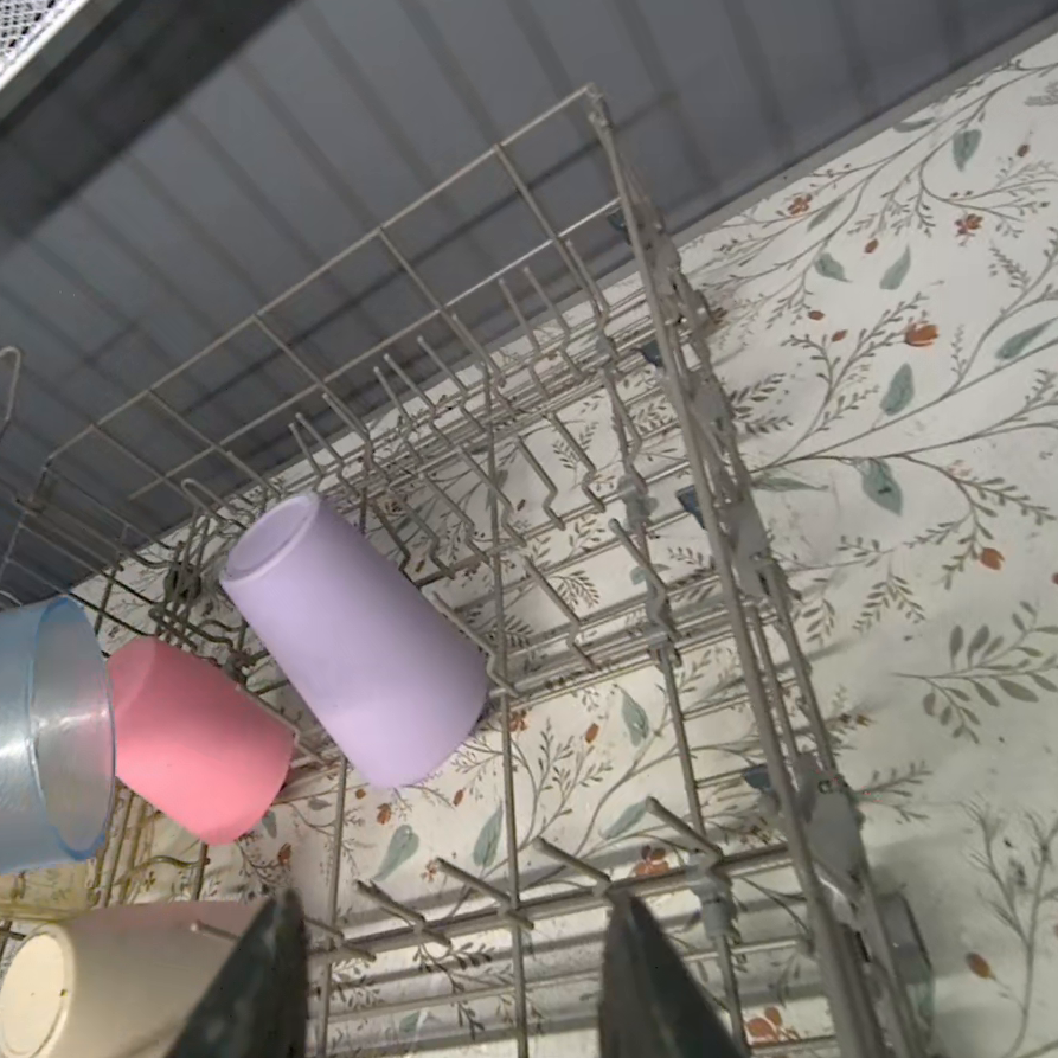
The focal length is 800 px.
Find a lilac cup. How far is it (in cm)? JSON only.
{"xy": [379, 664], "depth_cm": 37.3}
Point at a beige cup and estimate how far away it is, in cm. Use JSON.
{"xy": [103, 989], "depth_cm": 33.1}
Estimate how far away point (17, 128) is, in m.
0.563
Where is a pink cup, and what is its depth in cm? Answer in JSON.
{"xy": [205, 748], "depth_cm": 43.3}
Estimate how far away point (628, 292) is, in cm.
59.1
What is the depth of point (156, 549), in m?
0.821
